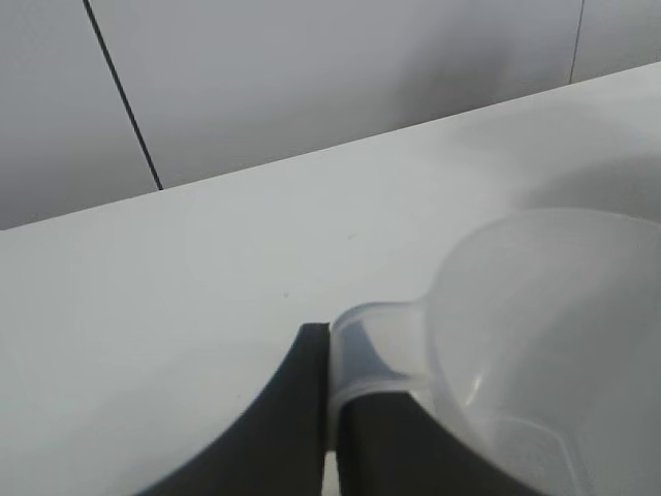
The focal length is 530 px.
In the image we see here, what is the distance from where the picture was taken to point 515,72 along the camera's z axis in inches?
20.11

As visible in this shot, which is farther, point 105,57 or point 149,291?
point 105,57

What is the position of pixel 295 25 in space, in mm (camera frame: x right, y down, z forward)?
(-32, -163, 418)

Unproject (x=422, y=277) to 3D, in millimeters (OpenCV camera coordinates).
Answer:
(46, 23, 290)

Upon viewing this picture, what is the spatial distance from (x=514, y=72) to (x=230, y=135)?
27.5 centimetres

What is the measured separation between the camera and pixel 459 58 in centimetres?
48.2

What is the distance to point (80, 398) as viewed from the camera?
0.833 ft

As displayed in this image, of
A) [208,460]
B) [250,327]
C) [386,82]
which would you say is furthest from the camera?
[386,82]

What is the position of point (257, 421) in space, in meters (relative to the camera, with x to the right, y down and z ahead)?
(-0.012, 0.028, 0.080)

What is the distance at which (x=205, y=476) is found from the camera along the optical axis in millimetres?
64

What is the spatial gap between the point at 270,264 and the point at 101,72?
0.204 metres

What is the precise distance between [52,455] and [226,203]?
7.46 inches

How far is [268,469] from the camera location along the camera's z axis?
66 mm

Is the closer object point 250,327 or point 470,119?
point 250,327

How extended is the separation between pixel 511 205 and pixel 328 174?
0.130 meters

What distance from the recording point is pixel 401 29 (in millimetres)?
448

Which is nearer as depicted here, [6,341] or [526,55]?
[6,341]

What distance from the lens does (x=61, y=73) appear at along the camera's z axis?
385 mm

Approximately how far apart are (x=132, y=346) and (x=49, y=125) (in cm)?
21.8

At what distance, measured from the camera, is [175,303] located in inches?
11.76

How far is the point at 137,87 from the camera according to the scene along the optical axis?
40.6 cm

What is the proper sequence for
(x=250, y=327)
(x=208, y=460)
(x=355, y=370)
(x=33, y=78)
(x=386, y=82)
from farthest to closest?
(x=386, y=82) → (x=33, y=78) → (x=250, y=327) → (x=355, y=370) → (x=208, y=460)

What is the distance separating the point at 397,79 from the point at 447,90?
0.181 ft
